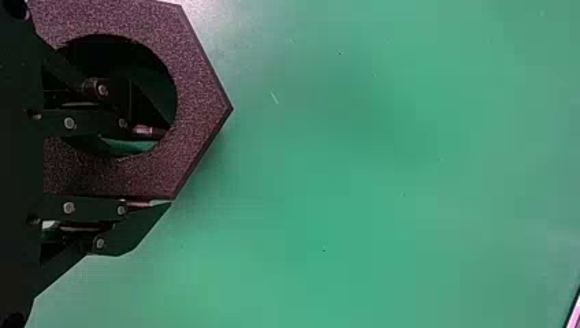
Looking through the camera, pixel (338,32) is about 9 inches away.
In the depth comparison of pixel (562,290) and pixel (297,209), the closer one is pixel (297,209).
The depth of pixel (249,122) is 8 inches.
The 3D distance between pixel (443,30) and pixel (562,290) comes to 14 inches.
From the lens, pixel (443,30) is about 11 inches away.
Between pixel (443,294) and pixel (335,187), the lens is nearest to pixel (335,187).
